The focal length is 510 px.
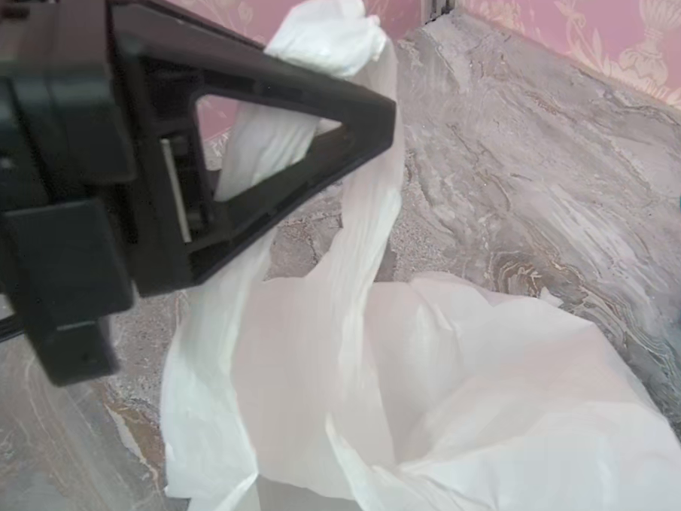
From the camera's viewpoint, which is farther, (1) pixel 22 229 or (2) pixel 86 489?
(2) pixel 86 489

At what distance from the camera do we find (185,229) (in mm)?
148

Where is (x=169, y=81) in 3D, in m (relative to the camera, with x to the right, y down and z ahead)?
(-0.038, -0.037, 0.130)

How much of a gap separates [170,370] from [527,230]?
0.355m

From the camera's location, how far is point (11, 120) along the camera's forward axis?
0.330 ft

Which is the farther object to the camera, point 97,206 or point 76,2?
point 76,2

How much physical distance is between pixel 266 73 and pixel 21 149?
0.061m

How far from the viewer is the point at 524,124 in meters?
0.552

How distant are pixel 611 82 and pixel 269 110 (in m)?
0.587

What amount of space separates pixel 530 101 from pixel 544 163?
107 millimetres

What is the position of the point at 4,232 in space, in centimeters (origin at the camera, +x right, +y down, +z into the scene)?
(-6.1, -0.3, 10.9)

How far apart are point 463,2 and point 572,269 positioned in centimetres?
51.1

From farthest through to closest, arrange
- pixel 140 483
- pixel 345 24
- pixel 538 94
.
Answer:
pixel 538 94
pixel 140 483
pixel 345 24

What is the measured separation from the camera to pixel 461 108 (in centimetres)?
58.2

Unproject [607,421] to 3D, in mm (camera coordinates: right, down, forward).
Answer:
(96, 55, 164)

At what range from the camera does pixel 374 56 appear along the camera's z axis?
158mm

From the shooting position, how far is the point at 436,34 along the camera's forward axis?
694 millimetres

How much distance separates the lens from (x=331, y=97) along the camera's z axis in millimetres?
155

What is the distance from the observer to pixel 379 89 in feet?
0.558

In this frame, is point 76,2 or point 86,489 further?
point 86,489

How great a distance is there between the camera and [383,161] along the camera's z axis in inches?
7.42

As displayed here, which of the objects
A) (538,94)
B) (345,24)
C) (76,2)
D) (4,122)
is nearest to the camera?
(4,122)

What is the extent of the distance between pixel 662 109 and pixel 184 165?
1.937ft
